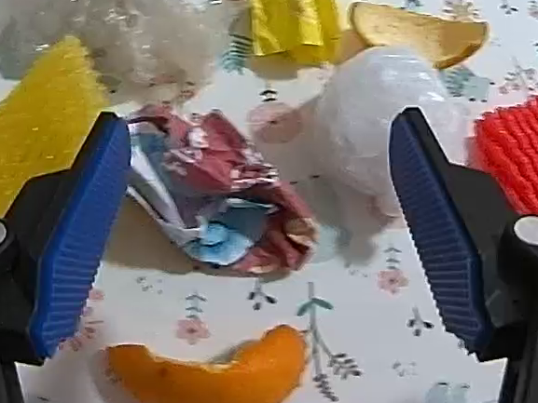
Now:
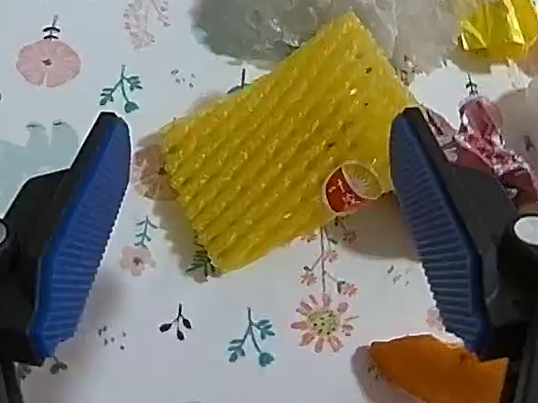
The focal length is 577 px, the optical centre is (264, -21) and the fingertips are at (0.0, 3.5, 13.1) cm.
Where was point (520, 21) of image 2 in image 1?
[322, 21]
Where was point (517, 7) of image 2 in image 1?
[321, 6]
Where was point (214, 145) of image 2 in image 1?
out of view
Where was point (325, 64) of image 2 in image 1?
[39, 86]
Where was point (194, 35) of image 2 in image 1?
out of view
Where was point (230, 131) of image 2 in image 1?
out of view
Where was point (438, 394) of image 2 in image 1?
out of view
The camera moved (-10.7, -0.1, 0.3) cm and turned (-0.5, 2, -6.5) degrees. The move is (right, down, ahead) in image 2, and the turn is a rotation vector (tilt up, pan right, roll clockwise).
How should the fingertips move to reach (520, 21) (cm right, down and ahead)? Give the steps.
Match in image 1: (322, 21)
Lens distortion: too large to triangulate
Estimated depth ≈ 25.5 cm
Right of the camera ≈ 12.2 cm
Down from the camera ≈ 2.0 cm
From the fingertips = (right, down, depth) − fingertips = (12.2, 2.0, 25.5) − (0.0, 3.5, 13.1) = (12.2, -1.5, 12.4) cm
Is that point where the fingertips would close? no
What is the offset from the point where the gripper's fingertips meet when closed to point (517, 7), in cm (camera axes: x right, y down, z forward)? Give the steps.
Match in image 1: (321, 6)
Lens distortion: too large to triangulate
Estimated depth ≈ 25.9 cm
Right of the camera ≈ 12.3 cm
Down from the camera ≈ 1.4 cm
From the fingertips = (right, down, depth) − fingertips = (12.3, 1.4, 25.9) − (0.0, 3.5, 13.1) = (12.3, -2.1, 12.8) cm
Is that point where the fingertips would close? no
